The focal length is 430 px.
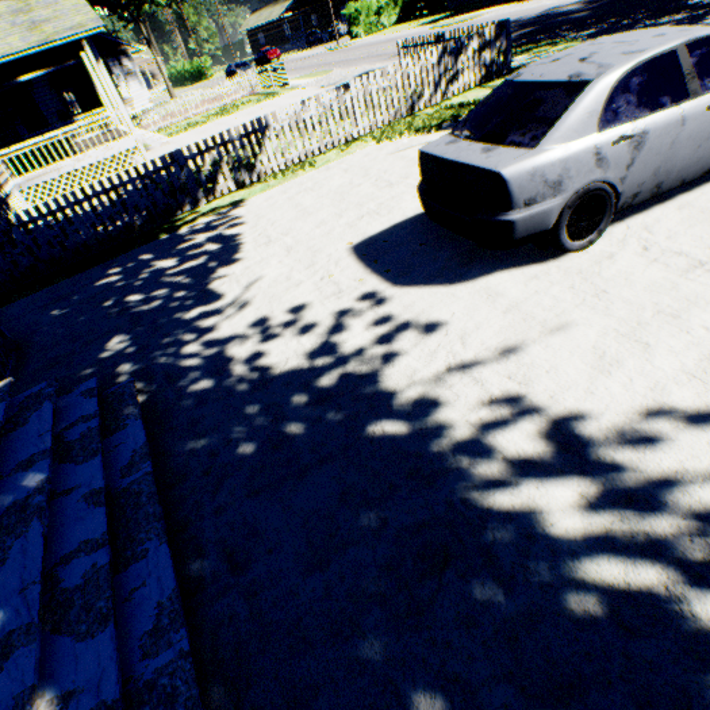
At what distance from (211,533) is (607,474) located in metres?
2.68

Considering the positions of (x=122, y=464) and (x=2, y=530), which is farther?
(x=122, y=464)

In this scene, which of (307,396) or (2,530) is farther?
(307,396)

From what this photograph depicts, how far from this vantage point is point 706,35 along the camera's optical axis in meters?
4.33

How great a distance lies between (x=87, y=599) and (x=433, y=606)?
202 centimetres

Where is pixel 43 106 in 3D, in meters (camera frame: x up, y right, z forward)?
(15.01, -18.77, 24.51)

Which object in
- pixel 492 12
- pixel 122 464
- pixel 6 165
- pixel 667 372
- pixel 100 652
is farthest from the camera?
pixel 492 12

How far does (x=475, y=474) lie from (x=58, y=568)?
9.21ft

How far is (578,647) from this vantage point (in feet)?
7.18

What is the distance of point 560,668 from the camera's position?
2139 millimetres

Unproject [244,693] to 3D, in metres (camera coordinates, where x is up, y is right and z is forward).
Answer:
(-1.80, -0.60, 2.30)

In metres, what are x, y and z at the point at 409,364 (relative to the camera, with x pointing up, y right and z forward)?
(-0.08, 0.48, 4.02)

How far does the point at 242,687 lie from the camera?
2321mm

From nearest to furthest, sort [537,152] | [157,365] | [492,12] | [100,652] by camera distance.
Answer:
[100,652] → [537,152] → [157,365] → [492,12]

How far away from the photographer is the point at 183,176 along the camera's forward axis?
938 cm

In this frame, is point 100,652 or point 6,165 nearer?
point 100,652

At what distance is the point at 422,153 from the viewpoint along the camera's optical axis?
513 cm

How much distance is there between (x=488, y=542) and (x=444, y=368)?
5.19 ft

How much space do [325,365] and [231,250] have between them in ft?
13.1

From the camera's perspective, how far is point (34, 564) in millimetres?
2509

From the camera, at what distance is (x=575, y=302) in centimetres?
417

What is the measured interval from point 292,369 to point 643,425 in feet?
9.46

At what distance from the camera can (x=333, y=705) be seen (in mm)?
2190
